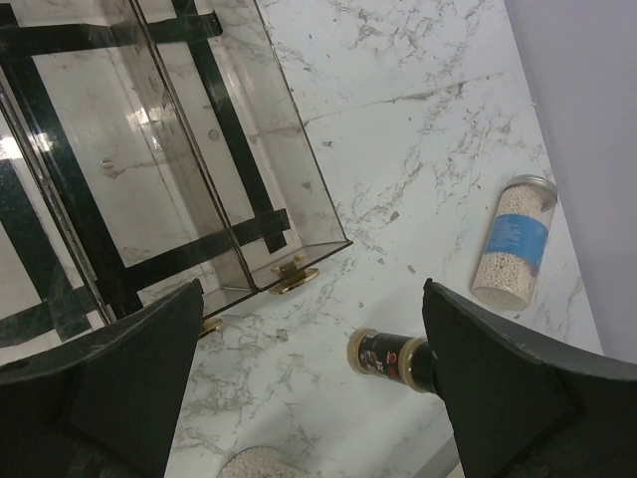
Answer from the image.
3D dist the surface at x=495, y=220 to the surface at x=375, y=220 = 6.6 inches.
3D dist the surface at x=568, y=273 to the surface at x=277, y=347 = 18.4 inches.
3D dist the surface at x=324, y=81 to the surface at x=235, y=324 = 9.1 inches.
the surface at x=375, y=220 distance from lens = 14.7 inches.
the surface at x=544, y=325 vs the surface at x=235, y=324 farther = The surface at x=544, y=325.
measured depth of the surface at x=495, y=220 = 17.7 inches.
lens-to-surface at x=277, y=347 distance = 12.2 inches.
